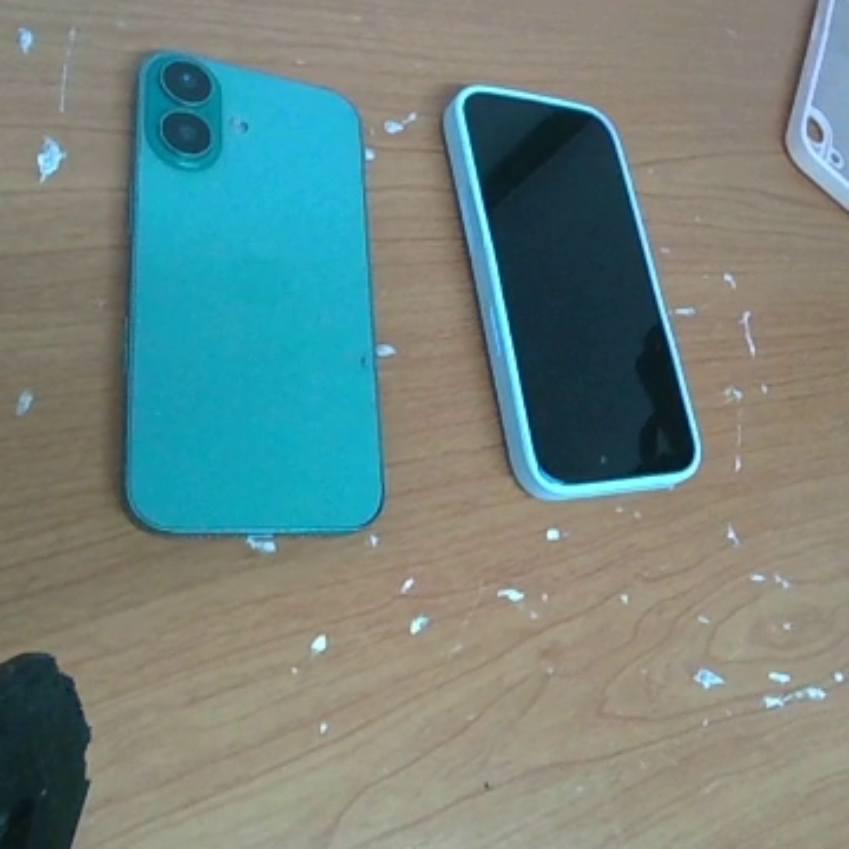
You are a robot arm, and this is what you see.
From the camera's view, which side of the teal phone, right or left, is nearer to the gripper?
right
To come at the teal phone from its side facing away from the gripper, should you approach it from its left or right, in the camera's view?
left
